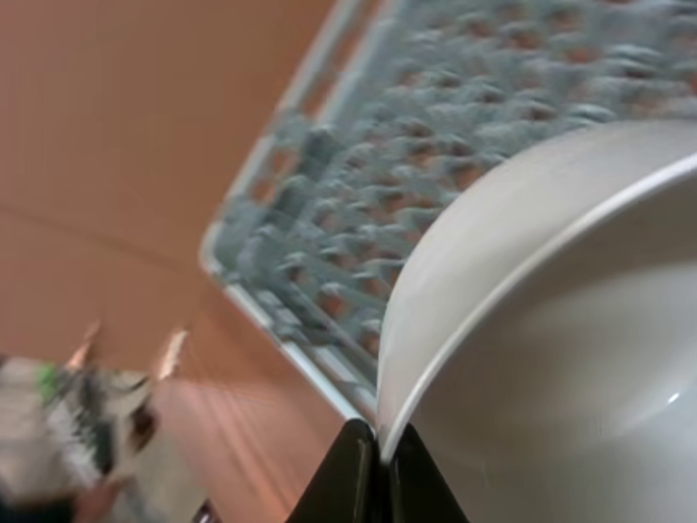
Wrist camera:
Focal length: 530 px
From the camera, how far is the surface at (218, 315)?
642 millimeters

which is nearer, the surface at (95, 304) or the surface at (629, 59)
The surface at (629, 59)

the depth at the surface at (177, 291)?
640 millimeters

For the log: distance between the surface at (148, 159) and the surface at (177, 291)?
165 millimeters

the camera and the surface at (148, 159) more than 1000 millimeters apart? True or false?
False

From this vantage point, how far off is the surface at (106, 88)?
500 millimeters

